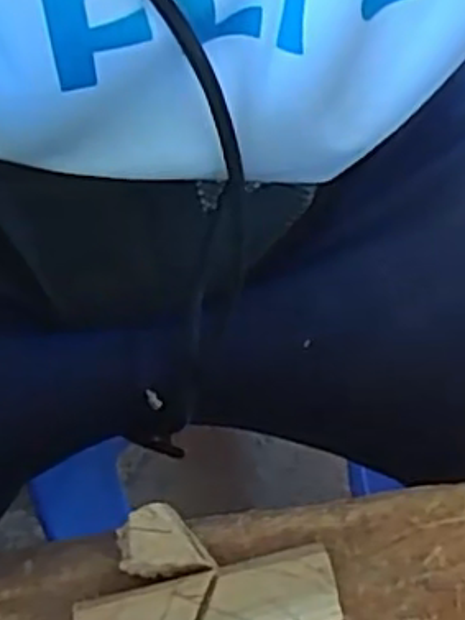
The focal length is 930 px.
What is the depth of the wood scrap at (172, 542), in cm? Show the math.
Edges: (119, 563), (217, 564)
Physical size ≈ 2.4 cm
Apparent size = √((217 − 119)² + (564 − 563)²) = 98 px
Depth = focal length × physical size / apparent size = 930 × 2.4 / 98 = 22.8 cm
